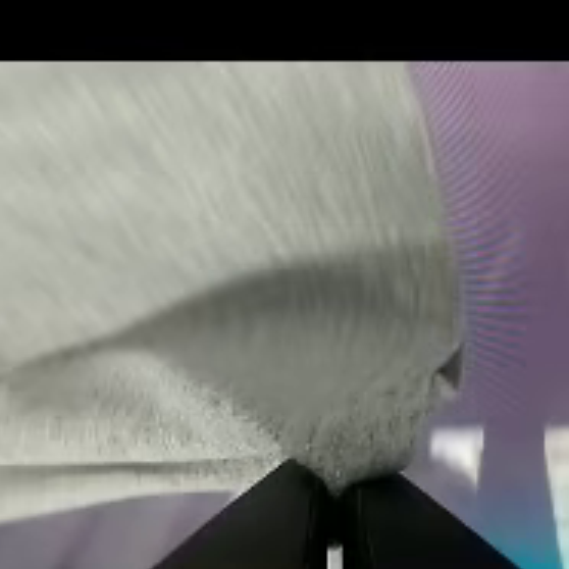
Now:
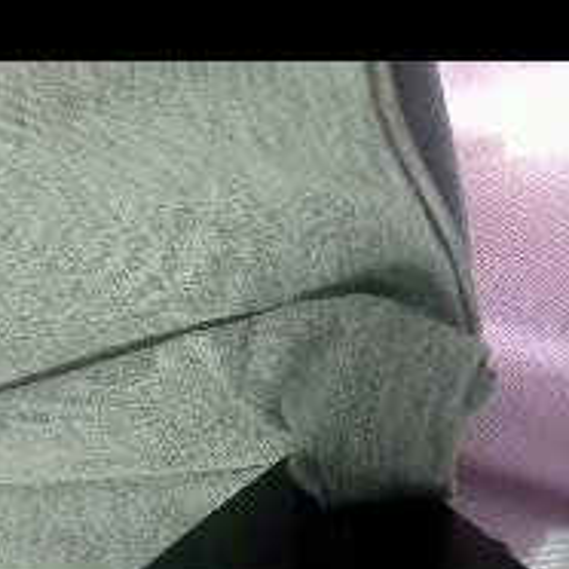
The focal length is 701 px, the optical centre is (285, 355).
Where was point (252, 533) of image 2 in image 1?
on the gripper
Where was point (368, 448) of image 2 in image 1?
moved
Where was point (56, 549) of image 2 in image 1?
out of view
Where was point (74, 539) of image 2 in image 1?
out of view
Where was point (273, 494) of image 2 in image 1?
on the gripper
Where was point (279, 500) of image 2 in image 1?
on the gripper
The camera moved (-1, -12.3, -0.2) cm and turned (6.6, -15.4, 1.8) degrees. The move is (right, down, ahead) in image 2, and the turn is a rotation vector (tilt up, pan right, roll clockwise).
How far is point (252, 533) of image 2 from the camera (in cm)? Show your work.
In image 1: it moves with the camera, so can't triangulate
Estimated depth ≈ 11.2 cm
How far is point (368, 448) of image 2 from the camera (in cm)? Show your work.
In image 1: it moved, so can't triangulate
Estimated depth ≈ 10.9 cm
